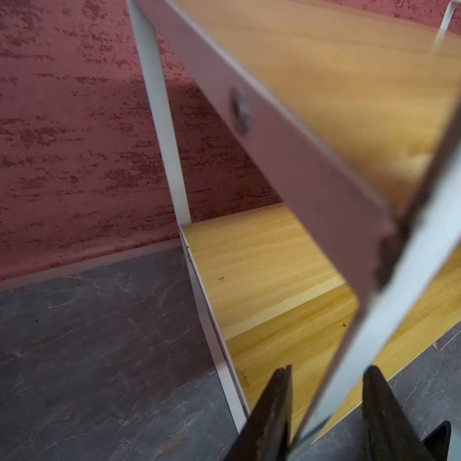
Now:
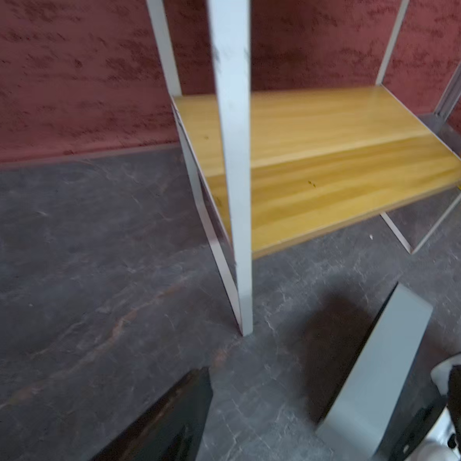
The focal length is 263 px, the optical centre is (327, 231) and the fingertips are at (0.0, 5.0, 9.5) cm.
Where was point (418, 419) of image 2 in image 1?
out of view
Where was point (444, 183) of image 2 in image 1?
out of view
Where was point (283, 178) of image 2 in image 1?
[314, 325]
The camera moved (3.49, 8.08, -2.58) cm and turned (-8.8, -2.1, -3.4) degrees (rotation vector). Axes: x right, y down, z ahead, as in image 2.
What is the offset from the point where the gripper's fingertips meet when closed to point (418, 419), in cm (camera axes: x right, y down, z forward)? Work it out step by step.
Same point in image 1: out of view, so can't triangulate
Depth by eye ≈ 27.0 cm
Right of the camera ≈ 9.4 cm
Down from the camera ≈ 18.1 cm
Offset = (right, down, depth) − fingertips = (9.4, 18.1, 27.0) − (0.0, 5.0, 9.5) = (9.4, 13.1, 17.5) cm
Between the fingers? no
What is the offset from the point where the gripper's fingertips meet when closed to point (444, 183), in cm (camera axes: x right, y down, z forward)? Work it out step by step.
Same point in image 1: out of view, so can't triangulate
Depth by eye ≈ 29.2 cm
Right of the camera ≈ 13.1 cm
Down from the camera ≈ -5.0 cm
Offset = (right, down, depth) − fingertips = (13.1, -5.0, 29.2) − (0.0, 5.0, 9.5) = (13.1, -10.0, 19.7) cm
Between the fingers? no
